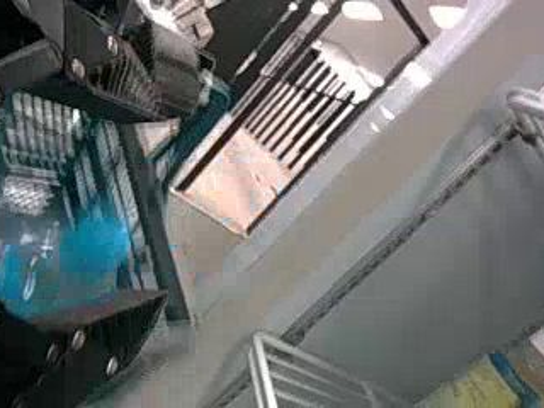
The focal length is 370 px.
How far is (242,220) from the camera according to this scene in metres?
1.315

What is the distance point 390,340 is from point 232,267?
0.201m

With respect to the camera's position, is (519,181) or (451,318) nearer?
(519,181)

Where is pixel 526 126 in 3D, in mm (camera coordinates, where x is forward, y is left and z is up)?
(271, -195, 59)

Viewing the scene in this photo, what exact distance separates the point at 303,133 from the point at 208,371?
124.18 inches

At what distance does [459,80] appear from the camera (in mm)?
263

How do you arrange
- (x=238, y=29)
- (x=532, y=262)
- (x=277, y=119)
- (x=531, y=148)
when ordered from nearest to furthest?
1. (x=531, y=148)
2. (x=532, y=262)
3. (x=238, y=29)
4. (x=277, y=119)

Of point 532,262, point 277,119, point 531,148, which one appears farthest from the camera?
point 277,119

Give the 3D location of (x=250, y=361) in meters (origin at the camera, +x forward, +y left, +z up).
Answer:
(0.306, 0.017, -0.130)

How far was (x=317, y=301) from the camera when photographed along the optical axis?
0.338m

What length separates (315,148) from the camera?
3.274m

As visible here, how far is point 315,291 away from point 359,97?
10.410ft

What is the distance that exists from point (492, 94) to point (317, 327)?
0.252 metres

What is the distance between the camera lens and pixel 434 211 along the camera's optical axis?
1.041 feet

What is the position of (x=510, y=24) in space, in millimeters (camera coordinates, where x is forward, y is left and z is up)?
(250, -169, 127)

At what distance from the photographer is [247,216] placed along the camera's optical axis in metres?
1.380

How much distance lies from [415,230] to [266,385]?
0.179 meters

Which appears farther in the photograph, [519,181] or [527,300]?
[527,300]

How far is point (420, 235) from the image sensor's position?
329 mm

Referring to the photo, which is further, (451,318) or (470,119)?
(451,318)

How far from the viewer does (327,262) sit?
1.049 ft

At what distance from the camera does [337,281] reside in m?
0.333

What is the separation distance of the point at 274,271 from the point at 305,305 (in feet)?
0.173
